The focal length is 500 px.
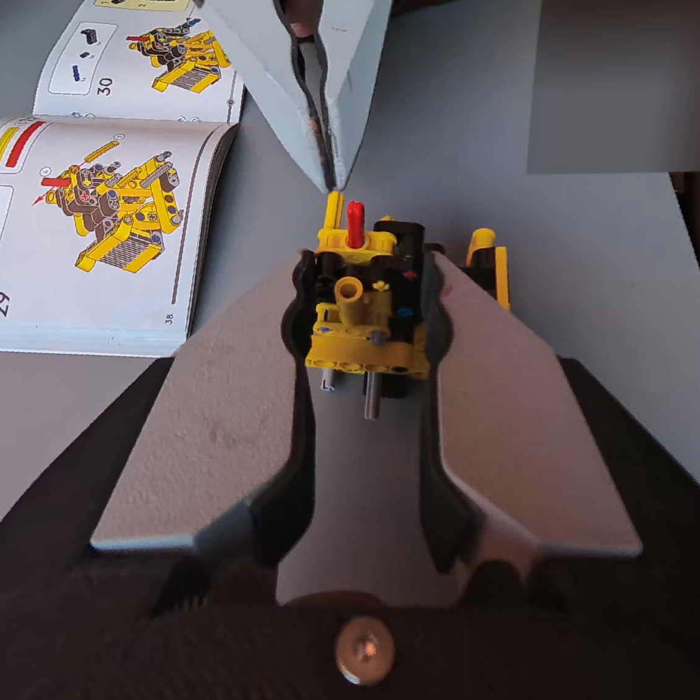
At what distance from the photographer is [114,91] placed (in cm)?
23.6

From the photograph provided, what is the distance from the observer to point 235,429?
0.08 m

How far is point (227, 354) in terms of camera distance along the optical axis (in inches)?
3.77

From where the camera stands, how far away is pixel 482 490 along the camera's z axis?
0.233 ft

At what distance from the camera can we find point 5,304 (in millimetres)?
191

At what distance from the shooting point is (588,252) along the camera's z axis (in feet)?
0.66

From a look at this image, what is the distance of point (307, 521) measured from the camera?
0.08 m

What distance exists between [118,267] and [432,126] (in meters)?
0.15

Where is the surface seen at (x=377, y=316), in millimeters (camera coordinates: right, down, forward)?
(8, -10, 142)

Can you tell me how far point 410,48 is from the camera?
0.25 m

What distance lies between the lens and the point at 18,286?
19.2 cm

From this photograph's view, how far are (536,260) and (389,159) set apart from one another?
0.269ft

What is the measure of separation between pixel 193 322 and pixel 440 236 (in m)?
0.11

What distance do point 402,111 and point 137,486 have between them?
219mm

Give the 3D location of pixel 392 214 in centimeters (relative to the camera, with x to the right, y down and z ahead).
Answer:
(1.9, -6.0, 21.1)

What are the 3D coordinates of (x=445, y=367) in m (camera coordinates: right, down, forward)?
(0.018, 0.003, 0.092)

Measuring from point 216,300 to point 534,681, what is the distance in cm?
17.0
